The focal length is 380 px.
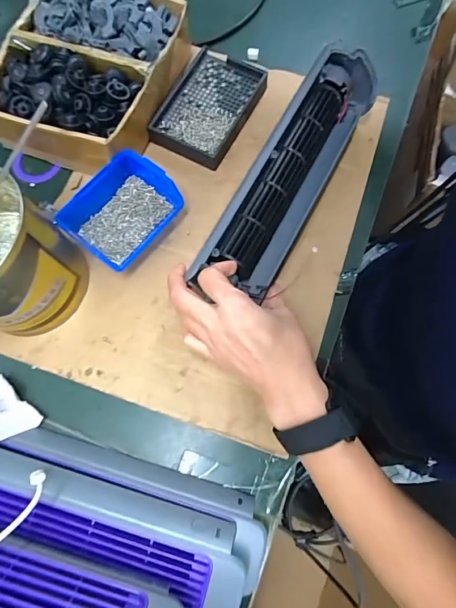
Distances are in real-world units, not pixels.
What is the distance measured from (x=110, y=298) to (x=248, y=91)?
0.978ft

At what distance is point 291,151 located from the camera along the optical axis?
0.385 metres

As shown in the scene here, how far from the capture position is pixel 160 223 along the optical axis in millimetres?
411

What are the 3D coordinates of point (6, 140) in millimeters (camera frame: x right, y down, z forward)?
(-258, -189, 440)

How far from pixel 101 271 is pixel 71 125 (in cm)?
14.7

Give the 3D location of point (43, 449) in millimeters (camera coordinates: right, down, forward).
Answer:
(-167, 132, 341)

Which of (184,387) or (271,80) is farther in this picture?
(271,80)

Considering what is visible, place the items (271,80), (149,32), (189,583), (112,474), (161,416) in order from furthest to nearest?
(271,80) → (149,32) → (161,416) → (112,474) → (189,583)

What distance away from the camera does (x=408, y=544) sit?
0.263 meters

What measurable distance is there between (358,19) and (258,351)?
50.3cm

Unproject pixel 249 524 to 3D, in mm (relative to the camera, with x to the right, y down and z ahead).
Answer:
(18, 186, 319)

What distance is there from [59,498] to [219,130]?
1.329 ft

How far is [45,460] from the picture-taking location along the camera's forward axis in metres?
0.330

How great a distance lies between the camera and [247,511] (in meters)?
0.326

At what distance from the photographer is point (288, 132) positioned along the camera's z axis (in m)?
0.387

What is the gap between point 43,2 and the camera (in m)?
0.424

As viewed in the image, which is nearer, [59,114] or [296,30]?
[59,114]

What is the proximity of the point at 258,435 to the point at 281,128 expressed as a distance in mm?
302

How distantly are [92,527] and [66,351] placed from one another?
0.164m

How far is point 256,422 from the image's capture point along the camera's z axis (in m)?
0.360

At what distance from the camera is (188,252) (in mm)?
421

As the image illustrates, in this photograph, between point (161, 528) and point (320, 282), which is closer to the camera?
point (161, 528)

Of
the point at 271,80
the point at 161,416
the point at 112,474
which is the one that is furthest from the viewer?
the point at 271,80
